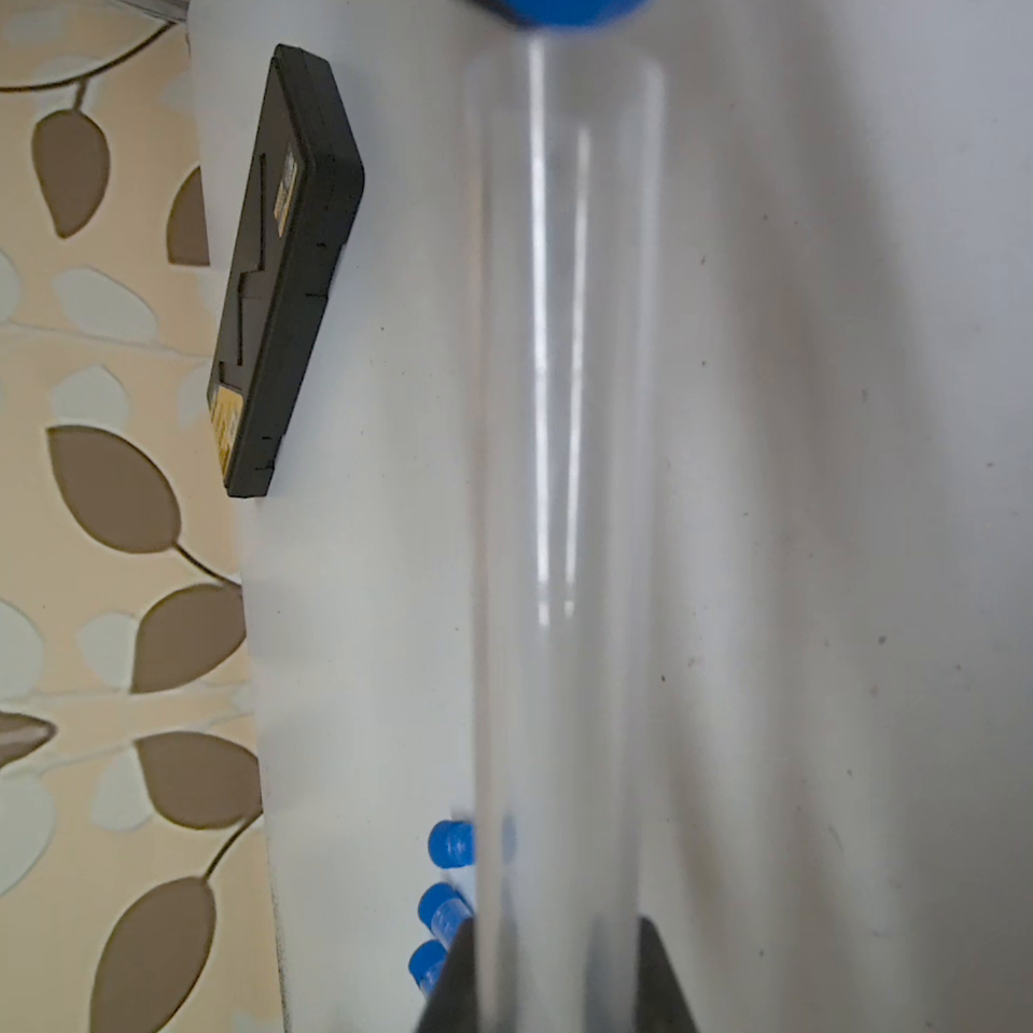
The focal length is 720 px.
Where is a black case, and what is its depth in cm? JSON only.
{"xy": [305, 182], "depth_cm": 32.5}
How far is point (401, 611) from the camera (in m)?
0.321
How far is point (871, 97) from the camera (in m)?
0.131
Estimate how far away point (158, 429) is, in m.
0.595
